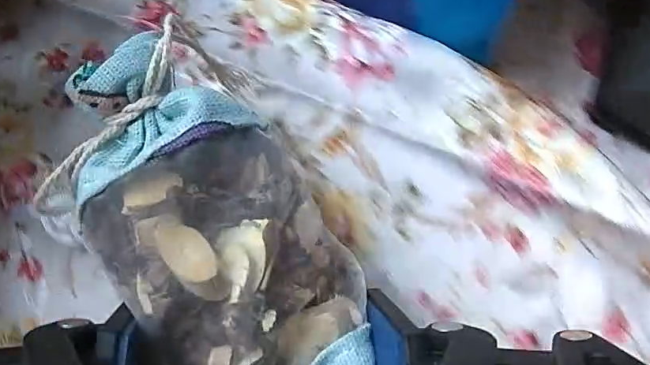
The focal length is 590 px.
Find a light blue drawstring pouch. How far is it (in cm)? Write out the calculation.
Location: (206, 229)
Edges: (125, 301), (310, 195)
Size in pixels = √((310 − 125)² + (301 − 195)²) = 213 px
Real size ≈ 4.6 cm
Distance = focal length × real size / size in pixels = 590 × 4.6 / 213 = 12.7 cm
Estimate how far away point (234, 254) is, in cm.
11.9
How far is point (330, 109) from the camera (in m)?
0.20
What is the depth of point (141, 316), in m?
0.12
